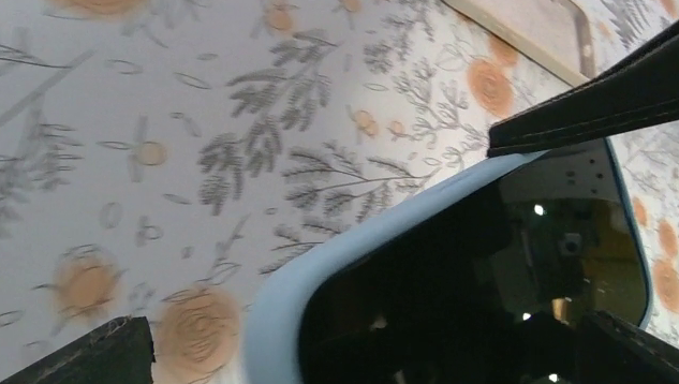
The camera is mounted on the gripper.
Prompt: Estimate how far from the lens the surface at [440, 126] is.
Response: 25.0 cm.

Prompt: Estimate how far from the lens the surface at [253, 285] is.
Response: 17.4 cm.

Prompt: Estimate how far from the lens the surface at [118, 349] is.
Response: 8.4 cm.

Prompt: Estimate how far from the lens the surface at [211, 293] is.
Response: 16.6 cm.

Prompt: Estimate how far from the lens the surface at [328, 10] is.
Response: 23.0 cm.

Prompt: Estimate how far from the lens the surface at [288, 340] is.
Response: 6.9 cm.

